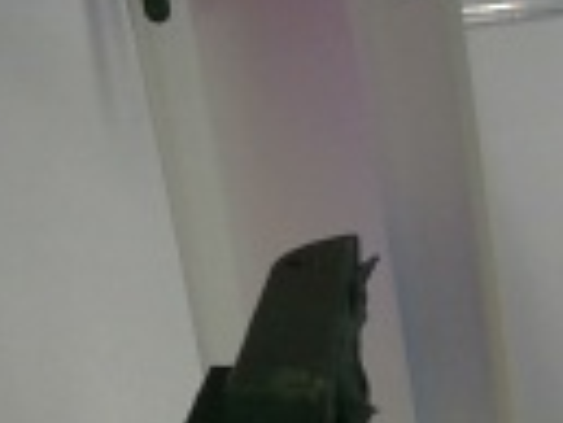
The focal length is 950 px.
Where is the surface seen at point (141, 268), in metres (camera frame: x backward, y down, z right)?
(-0.296, 0.018, -0.041)

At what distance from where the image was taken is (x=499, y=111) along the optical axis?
332 mm

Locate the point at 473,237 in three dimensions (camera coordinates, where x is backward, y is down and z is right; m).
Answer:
(-0.088, 0.002, 0.018)

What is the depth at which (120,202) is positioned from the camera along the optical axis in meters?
0.31

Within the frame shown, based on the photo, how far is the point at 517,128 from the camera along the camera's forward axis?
32.8 cm

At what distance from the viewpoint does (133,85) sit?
337mm

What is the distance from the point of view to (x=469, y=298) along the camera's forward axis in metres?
0.09

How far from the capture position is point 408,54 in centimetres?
8.3

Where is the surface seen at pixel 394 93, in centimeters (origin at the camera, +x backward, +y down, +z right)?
(-8.4, -1.0, 1.0)

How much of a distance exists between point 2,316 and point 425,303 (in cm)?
22.0

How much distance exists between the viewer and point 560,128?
0.33 m

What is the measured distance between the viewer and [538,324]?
0.28 meters

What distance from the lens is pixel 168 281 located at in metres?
0.29
